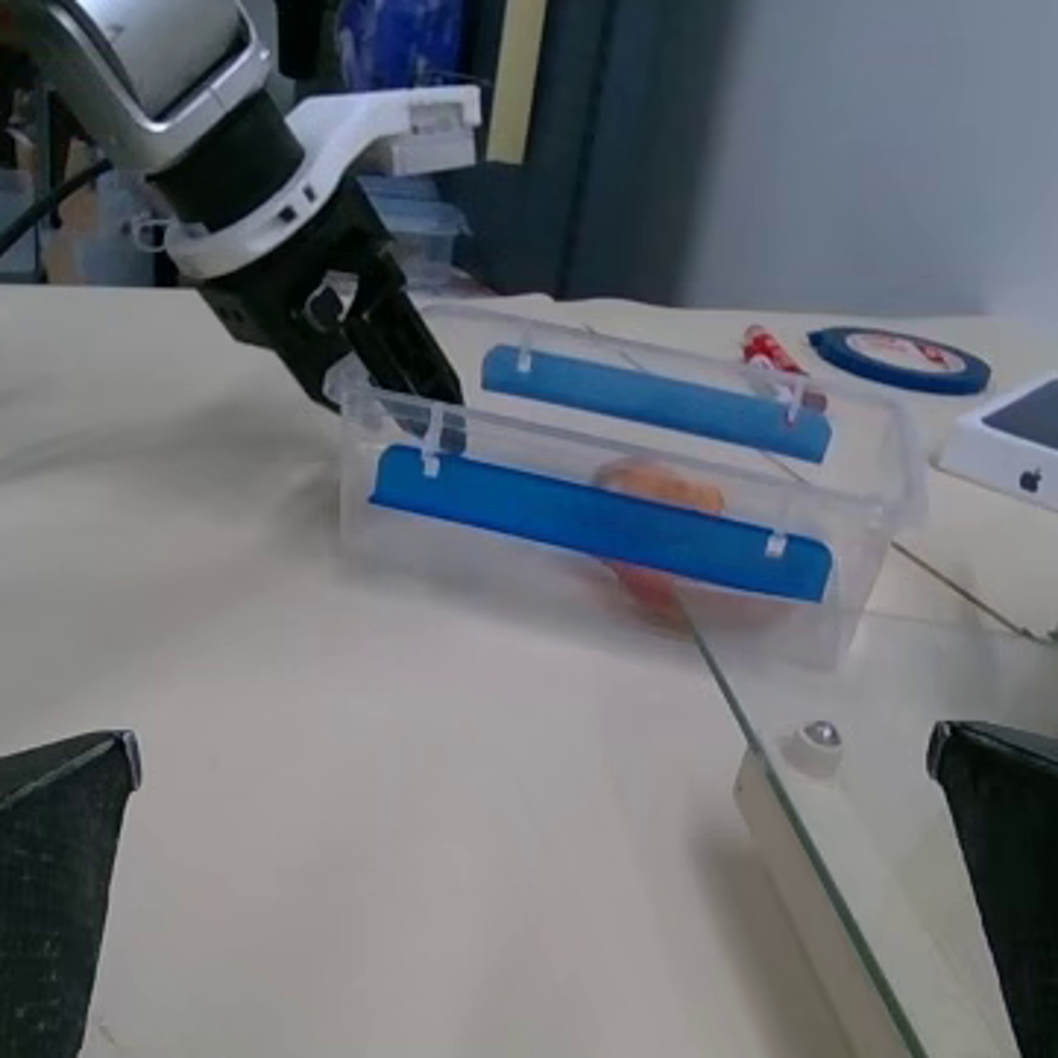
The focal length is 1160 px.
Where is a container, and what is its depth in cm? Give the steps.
Pixel: (613, 476)
Opposite edges: (344, 433), (892, 532)
Size in the image = sqrt((892 - 344)^2 + (532 - 433)^2) = 557 px
True size: about 17.5 cm
Distance from the camera = focal length * true size / size in the image = 1160 * 17.5 / 557 = 36.4 cm
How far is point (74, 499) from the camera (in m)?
0.423
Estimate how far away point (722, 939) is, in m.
0.270
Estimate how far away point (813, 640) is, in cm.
38.4
